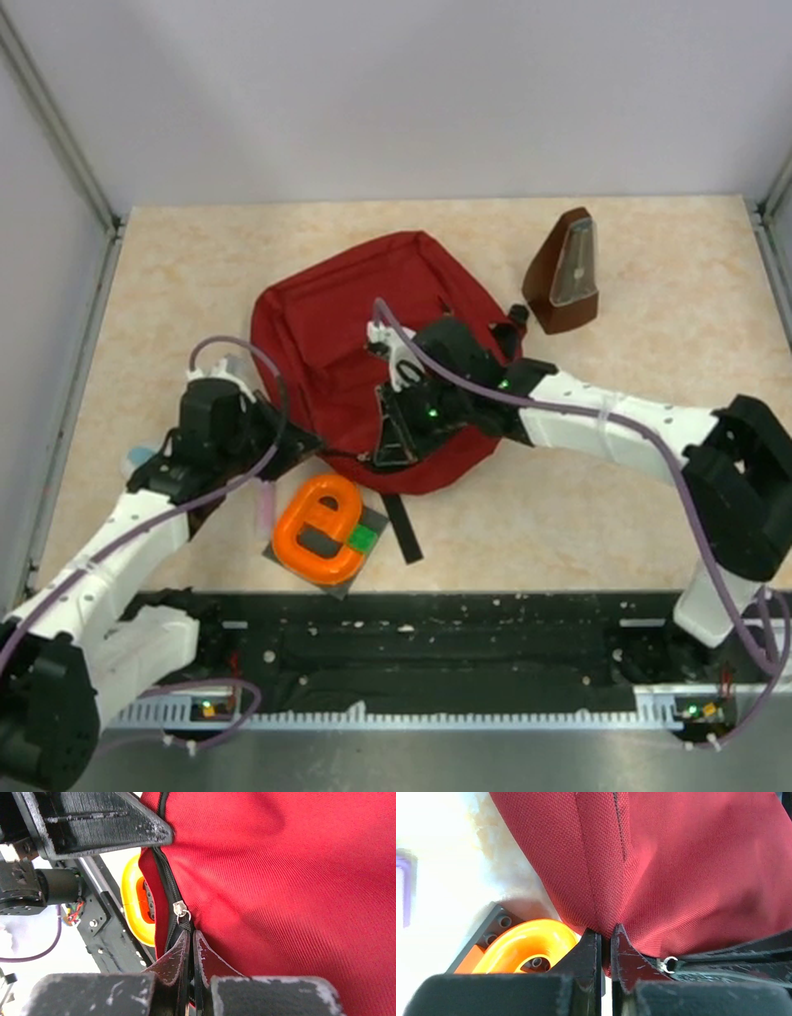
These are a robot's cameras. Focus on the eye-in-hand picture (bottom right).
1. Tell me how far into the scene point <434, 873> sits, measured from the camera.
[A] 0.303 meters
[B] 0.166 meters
B
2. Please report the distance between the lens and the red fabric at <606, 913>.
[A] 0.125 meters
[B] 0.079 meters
A
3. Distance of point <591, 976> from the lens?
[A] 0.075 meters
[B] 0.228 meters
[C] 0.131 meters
A
